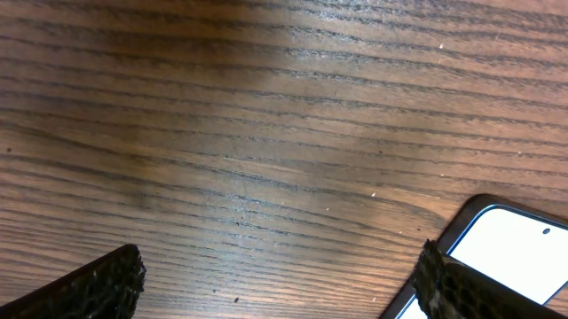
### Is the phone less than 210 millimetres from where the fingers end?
yes

